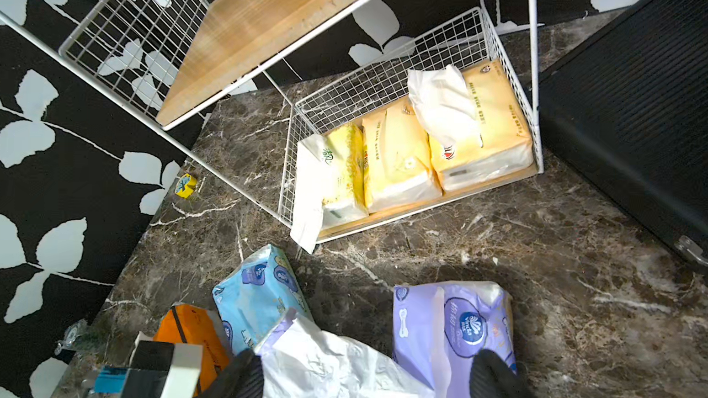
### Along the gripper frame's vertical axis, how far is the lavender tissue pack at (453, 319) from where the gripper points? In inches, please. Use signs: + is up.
-4.5

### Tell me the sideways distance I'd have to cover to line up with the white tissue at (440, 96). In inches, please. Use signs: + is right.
3.5

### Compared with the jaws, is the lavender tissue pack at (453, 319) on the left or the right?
right

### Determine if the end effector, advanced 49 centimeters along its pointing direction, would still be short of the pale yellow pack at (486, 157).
No.

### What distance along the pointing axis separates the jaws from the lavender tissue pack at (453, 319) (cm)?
11.6

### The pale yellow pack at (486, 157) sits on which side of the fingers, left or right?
right

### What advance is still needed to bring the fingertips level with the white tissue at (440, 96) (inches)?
11.7

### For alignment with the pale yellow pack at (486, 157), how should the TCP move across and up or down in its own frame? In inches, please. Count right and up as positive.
[4.9, -1.1]

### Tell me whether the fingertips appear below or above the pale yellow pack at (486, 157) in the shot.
Below.

